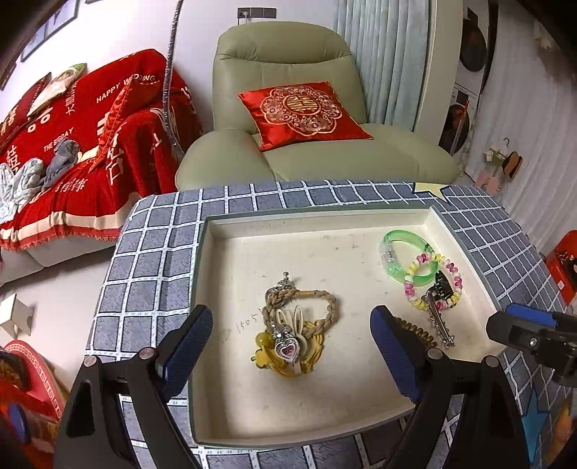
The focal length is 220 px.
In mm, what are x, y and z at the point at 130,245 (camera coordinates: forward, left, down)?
(234, 208, -1)

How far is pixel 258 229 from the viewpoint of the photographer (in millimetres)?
246

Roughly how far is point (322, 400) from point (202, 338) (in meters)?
0.107

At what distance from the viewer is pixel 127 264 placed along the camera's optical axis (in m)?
0.214

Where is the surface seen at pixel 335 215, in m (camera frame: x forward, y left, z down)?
(0.249, -0.050, -0.036)

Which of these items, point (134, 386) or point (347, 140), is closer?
point (134, 386)

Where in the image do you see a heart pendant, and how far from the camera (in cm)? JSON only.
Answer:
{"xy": [287, 349], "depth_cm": 15.3}

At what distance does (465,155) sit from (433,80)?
4.464ft

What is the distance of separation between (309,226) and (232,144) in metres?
0.493

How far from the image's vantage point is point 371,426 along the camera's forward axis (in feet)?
0.398

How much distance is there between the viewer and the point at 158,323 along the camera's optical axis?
0.573ft

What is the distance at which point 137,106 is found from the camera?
1.885 feet

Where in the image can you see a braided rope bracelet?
(303, 303)

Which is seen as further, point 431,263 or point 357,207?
point 357,207

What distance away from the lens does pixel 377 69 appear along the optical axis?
33.45 inches

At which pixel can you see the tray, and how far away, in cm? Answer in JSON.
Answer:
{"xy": [325, 217], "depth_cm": 24.9}

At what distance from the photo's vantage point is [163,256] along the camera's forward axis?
22.9 cm

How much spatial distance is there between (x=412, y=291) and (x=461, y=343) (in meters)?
0.085

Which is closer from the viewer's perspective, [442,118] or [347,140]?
[347,140]

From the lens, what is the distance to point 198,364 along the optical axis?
0.138 m
